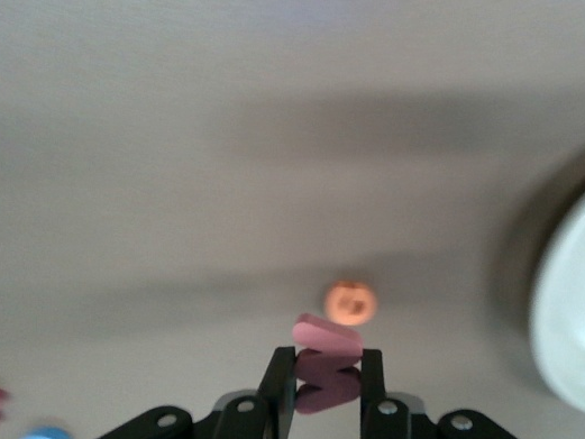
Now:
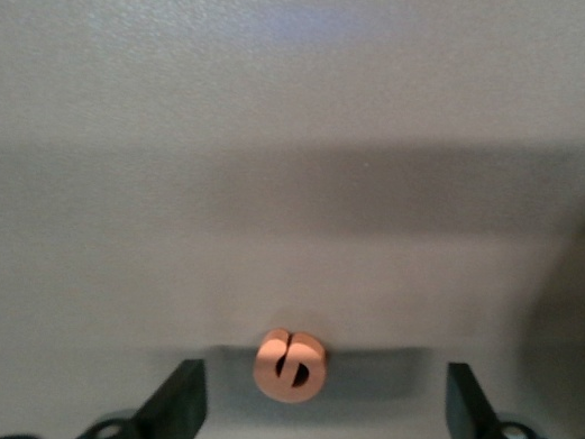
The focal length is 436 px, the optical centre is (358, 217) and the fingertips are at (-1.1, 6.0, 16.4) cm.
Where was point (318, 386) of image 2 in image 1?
[372, 312]
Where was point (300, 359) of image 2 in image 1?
[354, 297]
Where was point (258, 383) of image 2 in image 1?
[331, 314]
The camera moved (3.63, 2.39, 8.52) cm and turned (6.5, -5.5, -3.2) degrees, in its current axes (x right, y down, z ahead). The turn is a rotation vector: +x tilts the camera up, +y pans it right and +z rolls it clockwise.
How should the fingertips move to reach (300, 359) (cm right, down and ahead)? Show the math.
Match in image 1: (354, 297)
Lens distortion: small
With the camera's turn undone = (354, 297) rotated by (-6.5, 5.5, 3.2) degrees = (390, 351)
Shift in x = 390 - 300 = 90 px
Pixels from centre = 390 - 358 = 32 px
Depth = (focal length * move right - pixels from centre * move ahead) / shift = (436 * 3.63 - 32 * 8.52) / 90 = (1582.68 - 272.64) / 90 = 1310.04 / 90 = 14.6 cm
Right of the camera = (x - centre x) * depth / focal length = (300 - 358) * 14.6 / 436 = -1.9 cm
Down from the camera = (y - centre y) * depth / focal length = (359 - 217) * 14.6 / 436 = 4.8 cm
Offset = (right, down, depth) - fingertips = (-1.9, 4.8, 14.6) - (-1.1, 6.0, 16.4) = (-0.8, -1.2, -1.8) cm
Would the fingertips close on that exact spot? maybe
